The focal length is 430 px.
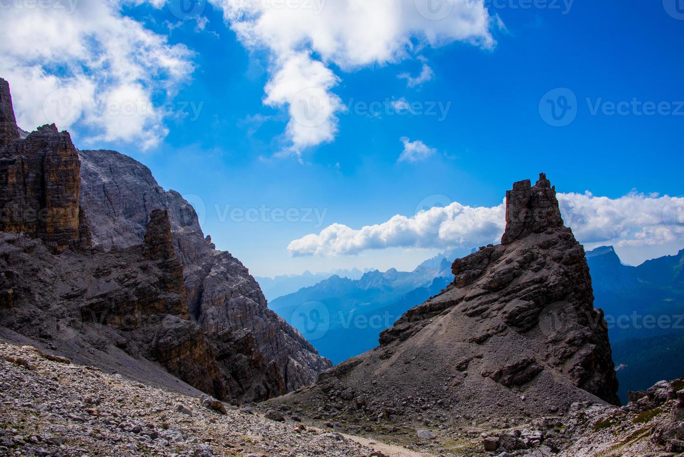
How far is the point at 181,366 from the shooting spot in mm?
76062

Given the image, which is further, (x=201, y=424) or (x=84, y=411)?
(x=201, y=424)

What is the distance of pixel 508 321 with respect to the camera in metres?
74.8

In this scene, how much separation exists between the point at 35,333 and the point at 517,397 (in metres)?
69.2

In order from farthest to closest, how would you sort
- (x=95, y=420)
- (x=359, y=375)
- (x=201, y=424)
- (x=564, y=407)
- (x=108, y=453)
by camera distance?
(x=359, y=375) > (x=564, y=407) > (x=201, y=424) > (x=95, y=420) > (x=108, y=453)

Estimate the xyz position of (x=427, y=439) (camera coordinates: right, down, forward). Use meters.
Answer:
(11.04, 27.31, 55.19)

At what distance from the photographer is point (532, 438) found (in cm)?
4700

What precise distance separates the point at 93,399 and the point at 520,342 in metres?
63.7

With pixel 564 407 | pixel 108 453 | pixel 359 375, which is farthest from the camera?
pixel 359 375

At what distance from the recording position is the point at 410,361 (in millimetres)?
76500

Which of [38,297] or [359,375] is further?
[359,375]

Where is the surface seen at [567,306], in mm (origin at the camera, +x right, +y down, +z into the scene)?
(39361, 13608, 74125)

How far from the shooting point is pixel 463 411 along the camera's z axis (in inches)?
2447

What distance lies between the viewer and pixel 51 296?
70188 millimetres

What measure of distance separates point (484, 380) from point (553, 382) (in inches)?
380

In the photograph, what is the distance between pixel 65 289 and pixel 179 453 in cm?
6526

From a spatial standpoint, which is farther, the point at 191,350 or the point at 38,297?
the point at 191,350

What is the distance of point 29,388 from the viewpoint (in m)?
26.0

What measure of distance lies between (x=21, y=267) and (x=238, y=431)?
195 feet

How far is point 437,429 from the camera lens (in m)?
59.0

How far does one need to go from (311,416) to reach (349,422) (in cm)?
696

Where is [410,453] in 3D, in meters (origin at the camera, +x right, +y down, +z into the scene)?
(7.48, 24.67, 46.56)

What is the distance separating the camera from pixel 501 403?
200 feet
